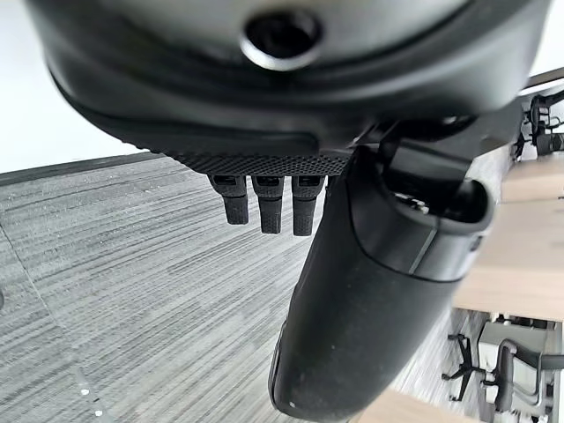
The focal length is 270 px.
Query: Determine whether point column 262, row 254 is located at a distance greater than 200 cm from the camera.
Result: no
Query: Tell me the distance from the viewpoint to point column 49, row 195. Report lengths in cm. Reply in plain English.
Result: Point column 49, row 195 lies at roughly 48.9 cm from the camera.
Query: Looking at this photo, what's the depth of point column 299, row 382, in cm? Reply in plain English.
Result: Point column 299, row 382 sits 7.4 cm from the camera.
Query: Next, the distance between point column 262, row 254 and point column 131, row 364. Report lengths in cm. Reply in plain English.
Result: Measured in 3D, the distance from point column 262, row 254 to point column 131, row 364 is 41.7 cm.
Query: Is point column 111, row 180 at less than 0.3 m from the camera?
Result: no
